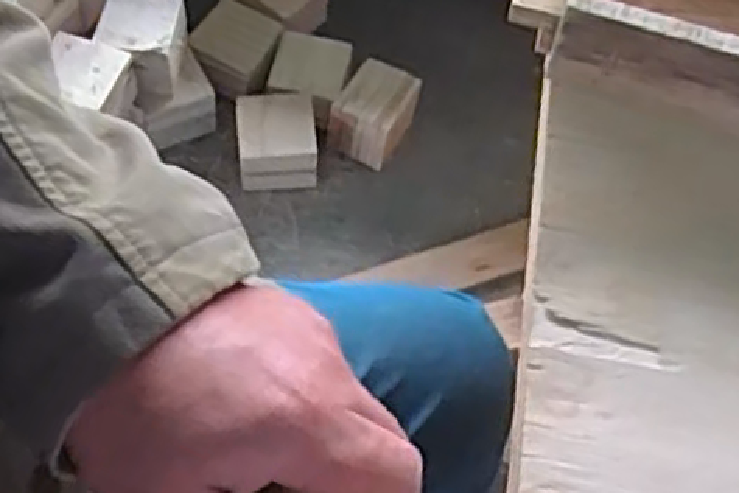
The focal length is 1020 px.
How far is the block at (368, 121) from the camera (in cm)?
132.3
